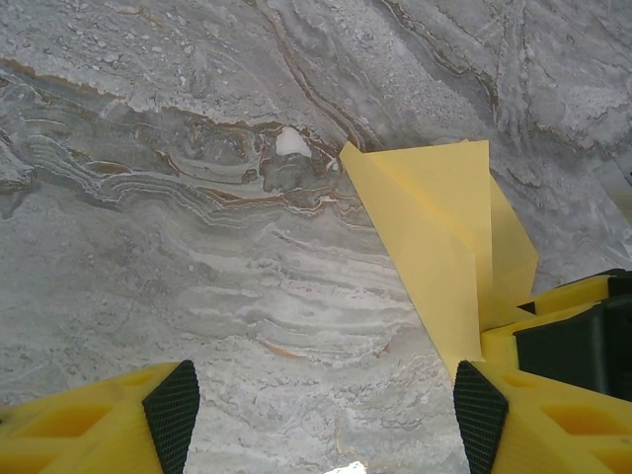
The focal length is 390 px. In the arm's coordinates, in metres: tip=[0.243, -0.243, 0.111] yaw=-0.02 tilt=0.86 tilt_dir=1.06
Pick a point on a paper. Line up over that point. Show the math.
Paper: pixel (455, 239)
Where the gripper would land: (222, 368)
Error right in the picture ≈ 0.114 m
Error up in the picture ≈ 0.066 m
Picture right, in the arm's axes = (cos(yaw), sin(yaw)) = (cos(-0.02), sin(-0.02)) = (1.000, -0.020)
Picture up, in the arm's axes = (-sin(yaw), cos(yaw)) = (0.020, 1.000)
Move = error right · picture right + error up · picture up = 0.114 · (1.000, -0.020) + 0.066 · (0.020, 1.000) = (0.115, 0.064) m
Goal = tip + move = (0.243, -0.243) + (0.115, 0.064) = (0.358, -0.179) m
Length of the move = √(0.115² + 0.064²) = 0.132 m
Already lined up (within 0.02 m)? 0.132 ≥ 0.02, so no
